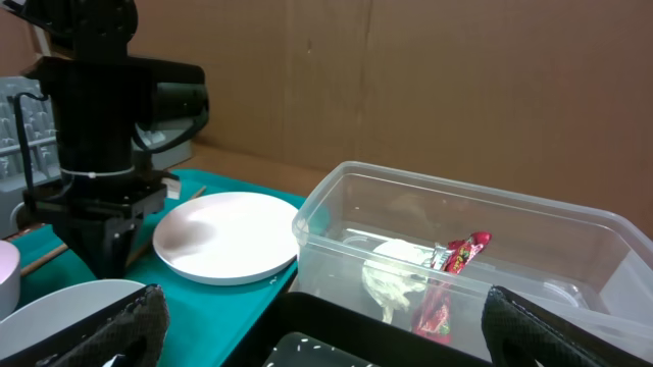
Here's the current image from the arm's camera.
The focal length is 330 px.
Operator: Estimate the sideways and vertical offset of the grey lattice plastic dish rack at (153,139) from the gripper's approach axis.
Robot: left 6.4 inches, then down 0.9 inches
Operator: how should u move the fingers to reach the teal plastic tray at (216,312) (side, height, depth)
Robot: left 4.1 inches, then down 6.9 inches, then forward 6.5 inches
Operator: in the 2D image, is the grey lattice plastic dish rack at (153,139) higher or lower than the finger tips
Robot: higher
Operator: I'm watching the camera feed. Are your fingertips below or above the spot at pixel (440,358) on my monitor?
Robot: above
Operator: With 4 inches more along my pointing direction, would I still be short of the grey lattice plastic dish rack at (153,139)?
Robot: yep
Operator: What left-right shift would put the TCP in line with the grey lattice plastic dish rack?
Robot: left 6.4 inches
